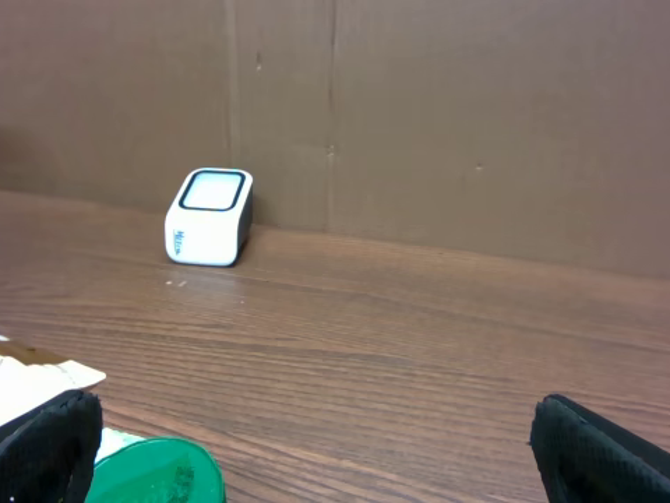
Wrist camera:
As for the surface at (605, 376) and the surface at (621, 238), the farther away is the surface at (621, 238).
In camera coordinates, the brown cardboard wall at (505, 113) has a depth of fifty-three centimetres.
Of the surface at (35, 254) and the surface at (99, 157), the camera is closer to the surface at (35, 254).
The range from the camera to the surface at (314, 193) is sixty-four centimetres.
